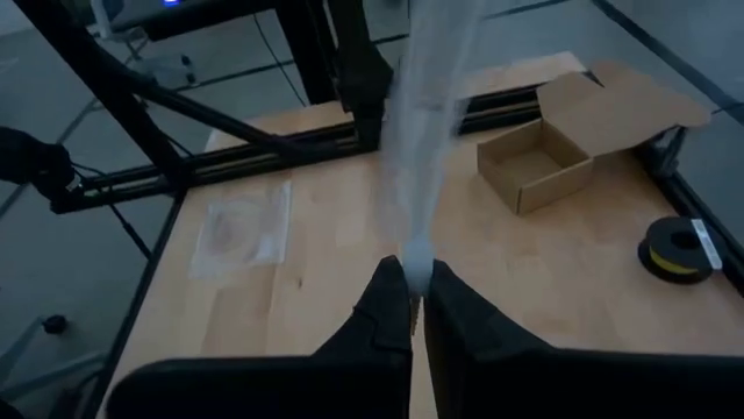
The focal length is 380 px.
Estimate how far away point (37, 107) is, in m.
2.821
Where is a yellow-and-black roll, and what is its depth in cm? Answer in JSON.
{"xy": [672, 255], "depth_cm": 38.7}
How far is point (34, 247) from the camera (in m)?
1.787
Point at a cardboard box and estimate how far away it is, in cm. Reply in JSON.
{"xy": [600, 118], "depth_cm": 49.3}
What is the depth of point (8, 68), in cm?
356.6
